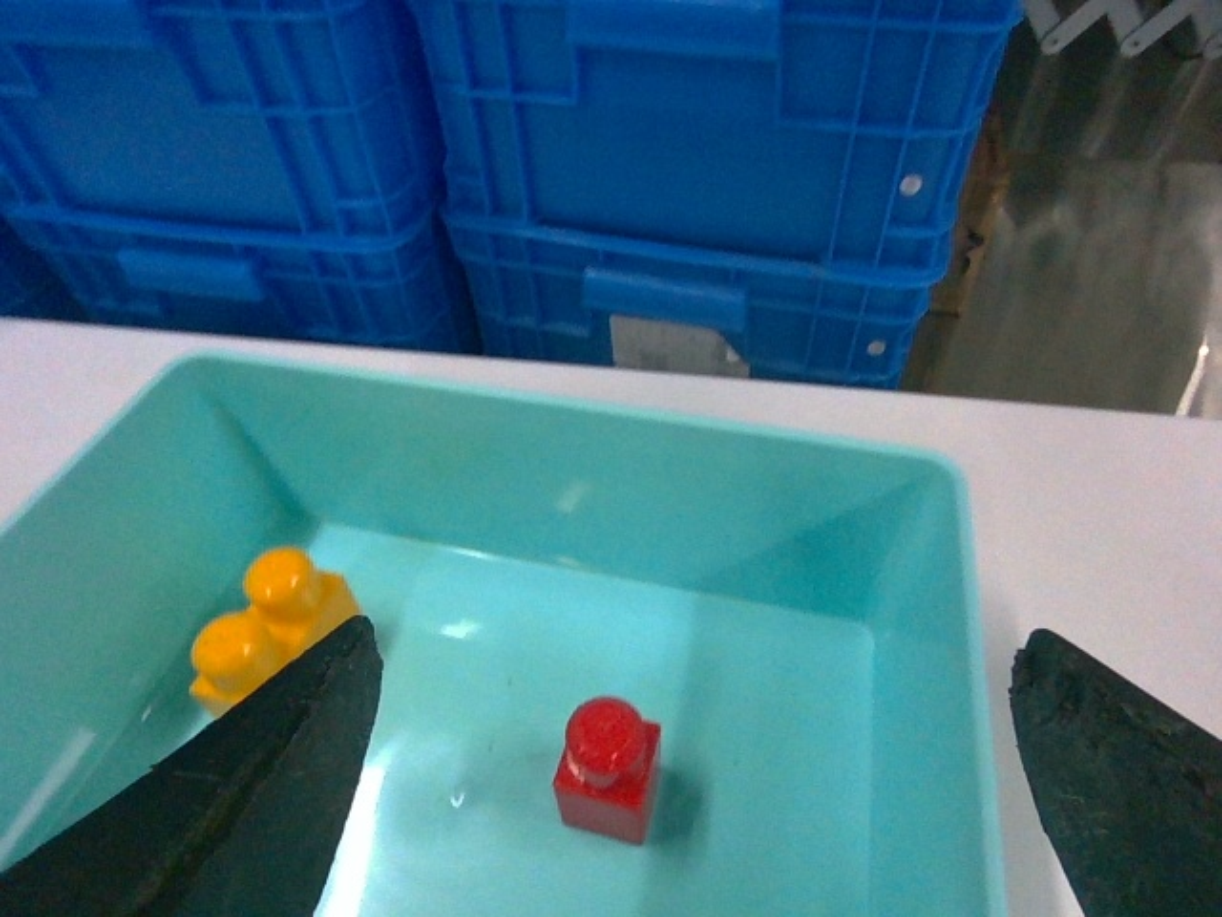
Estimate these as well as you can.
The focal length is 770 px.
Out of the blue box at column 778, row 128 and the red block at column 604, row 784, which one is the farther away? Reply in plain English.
The blue box sits farther back.
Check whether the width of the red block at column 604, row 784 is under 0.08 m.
Yes
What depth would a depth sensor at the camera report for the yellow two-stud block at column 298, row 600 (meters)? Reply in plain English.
Close to 0.294 m.
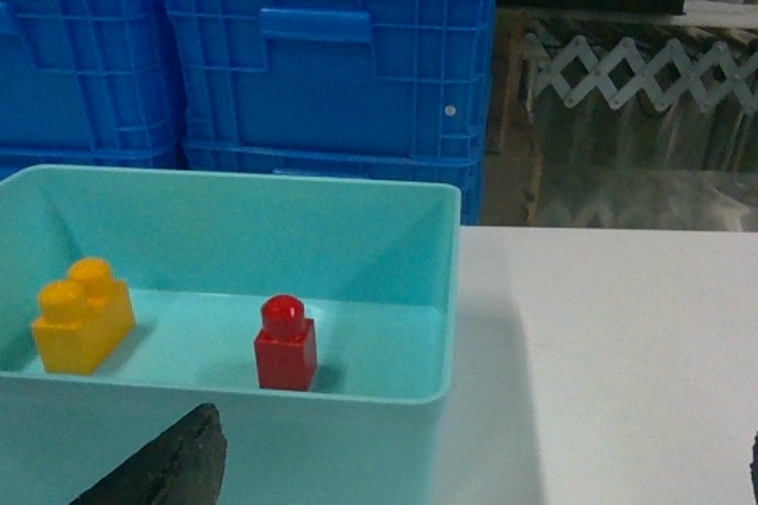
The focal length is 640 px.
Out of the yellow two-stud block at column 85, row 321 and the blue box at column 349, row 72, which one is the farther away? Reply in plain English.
The blue box sits farther back.
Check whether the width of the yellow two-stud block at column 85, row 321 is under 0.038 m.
No
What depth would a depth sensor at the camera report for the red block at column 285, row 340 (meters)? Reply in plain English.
Close to 0.382 m.
